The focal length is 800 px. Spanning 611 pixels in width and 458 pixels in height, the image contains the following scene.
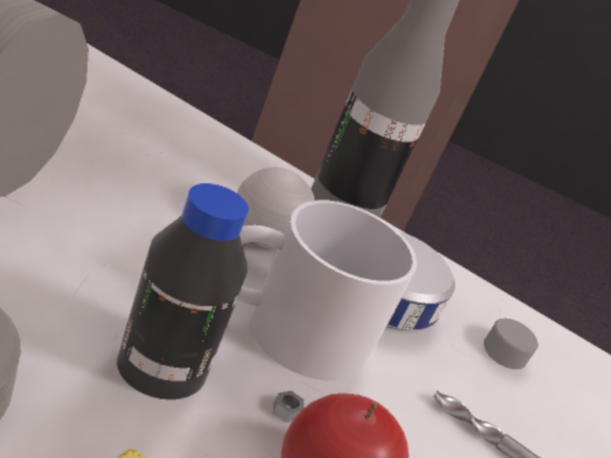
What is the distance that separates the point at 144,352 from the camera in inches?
16.82

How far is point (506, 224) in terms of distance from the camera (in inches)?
106.58

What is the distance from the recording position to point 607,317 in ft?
7.938

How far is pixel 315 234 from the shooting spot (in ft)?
1.732

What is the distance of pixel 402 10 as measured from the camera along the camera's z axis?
1.680 metres

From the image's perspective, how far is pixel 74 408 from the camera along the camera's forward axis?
417 mm

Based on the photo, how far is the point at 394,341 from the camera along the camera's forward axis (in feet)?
1.824

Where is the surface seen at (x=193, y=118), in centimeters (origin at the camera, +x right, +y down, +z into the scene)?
(-9.6, -9.6, 72.4)

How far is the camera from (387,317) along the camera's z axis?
0.489 meters

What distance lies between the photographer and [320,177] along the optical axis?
623 millimetres
